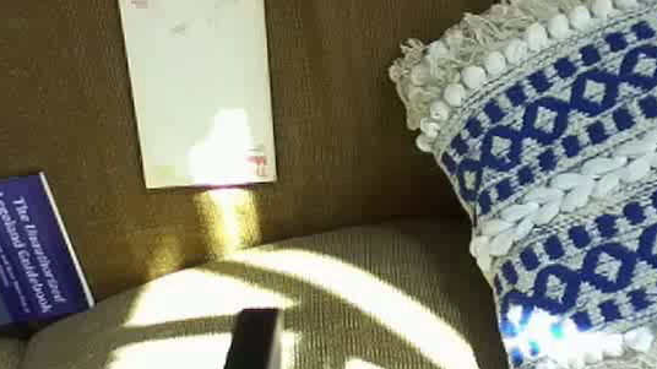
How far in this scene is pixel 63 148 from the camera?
0.856 metres

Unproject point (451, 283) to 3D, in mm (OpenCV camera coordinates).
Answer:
(108, 87, 779)

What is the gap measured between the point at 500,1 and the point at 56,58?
0.399 meters

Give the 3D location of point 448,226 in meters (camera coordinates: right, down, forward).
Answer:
(0.115, 0.041, 0.860)

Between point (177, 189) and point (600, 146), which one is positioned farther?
point (177, 189)

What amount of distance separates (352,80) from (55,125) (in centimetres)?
27.9

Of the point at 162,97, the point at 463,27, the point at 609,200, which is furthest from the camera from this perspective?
the point at 162,97

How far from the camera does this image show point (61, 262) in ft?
2.966

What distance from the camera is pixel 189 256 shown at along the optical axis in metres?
0.902

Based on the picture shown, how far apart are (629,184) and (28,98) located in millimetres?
532

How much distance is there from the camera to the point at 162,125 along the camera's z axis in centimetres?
84.5

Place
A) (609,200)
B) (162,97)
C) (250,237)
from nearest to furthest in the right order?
(609,200) → (162,97) → (250,237)

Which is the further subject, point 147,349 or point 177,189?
point 177,189

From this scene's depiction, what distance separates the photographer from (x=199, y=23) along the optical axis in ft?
2.649

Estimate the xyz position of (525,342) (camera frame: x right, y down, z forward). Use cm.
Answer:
(14.6, 11.8, 65.9)

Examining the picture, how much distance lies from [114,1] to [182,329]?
0.961 ft

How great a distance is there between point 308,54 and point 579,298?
1.085ft

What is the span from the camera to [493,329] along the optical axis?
74.3 centimetres

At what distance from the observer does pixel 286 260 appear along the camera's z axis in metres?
0.845

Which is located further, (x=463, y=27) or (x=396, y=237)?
(x=396, y=237)

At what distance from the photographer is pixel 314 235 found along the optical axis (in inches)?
34.71

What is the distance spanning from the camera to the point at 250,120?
842mm

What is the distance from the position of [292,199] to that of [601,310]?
0.343m
